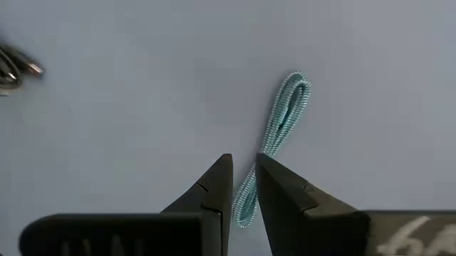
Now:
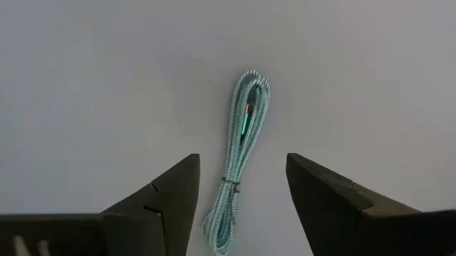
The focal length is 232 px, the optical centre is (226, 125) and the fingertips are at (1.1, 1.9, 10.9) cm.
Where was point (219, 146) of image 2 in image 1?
[257, 132]
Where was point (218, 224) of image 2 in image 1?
[243, 201]
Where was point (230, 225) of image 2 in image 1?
[255, 201]
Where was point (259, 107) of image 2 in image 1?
[300, 102]
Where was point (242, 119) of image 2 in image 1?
[283, 111]
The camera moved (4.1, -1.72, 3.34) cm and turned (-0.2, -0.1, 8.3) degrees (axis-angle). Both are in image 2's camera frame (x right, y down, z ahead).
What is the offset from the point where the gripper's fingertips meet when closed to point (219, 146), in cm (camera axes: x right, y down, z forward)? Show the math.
Match in image 1: (257, 132)
Lens distortion: small
Without the rotation = (257, 132) rotated by (0.2, 0.1, -8.3) degrees = (258, 127)
Parallax in x = 258 − 219 = 39 px
Pixels from centre = 258 − 226 = 32 px
Depth = (focal length × move right − pixels from centre × move ahead) ÷ parallax = (232 × 4.1 − 32 × 3.34) ÷ 39 = (951.2 − 106.88) ÷ 39 = 844.32 ÷ 39 = 21.6 cm
Right of the camera = (x − centre x) × depth ÷ focal length = (219 − 226) × 21.6 ÷ 232 = -0.7 cm
Down from the camera = (y − centre y) × depth ÷ focal length = (146 − 125) × 21.6 ÷ 232 = 2.0 cm
From the fingertips = (right, down, depth) − fingertips = (-0.7, 2.0, 21.6) − (1.1, 1.9, 10.9) = (-1.8, 0.1, 10.7) cm
Would the fingertips close on that exact spot? no
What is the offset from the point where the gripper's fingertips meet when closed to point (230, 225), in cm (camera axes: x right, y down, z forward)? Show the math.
Match in image 1: (255, 201)
Lens distortion: small
Without the rotation = (255, 201) rotated by (0.2, 0.1, -8.3) degrees = (266, 195)
Parallax in x = 266 − 230 = 36 px
Pixels from centre = 266 − 226 = 40 px
Depth = (focal length × move right − pixels from centre × move ahead) ÷ parallax = (232 × 4.1 − 40 × 3.34) ÷ 36 = (951.2 − 133.6) ÷ 36 = 817.6 ÷ 36 = 22.7 cm
Right of the camera = (x − centre x) × depth ÷ focal length = (230 − 226) × 22.7 ÷ 232 = 0.4 cm
Down from the camera = (y − centre y) × depth ÷ focal length = (225 − 125) × 22.7 ÷ 232 = 9.8 cm
From the fingertips = (right, down, depth) − fingertips = (0.4, 9.8, 22.7) − (1.1, 1.9, 10.9) = (-0.7, 7.9, 11.8) cm
Would the fingertips close on that exact spot? no
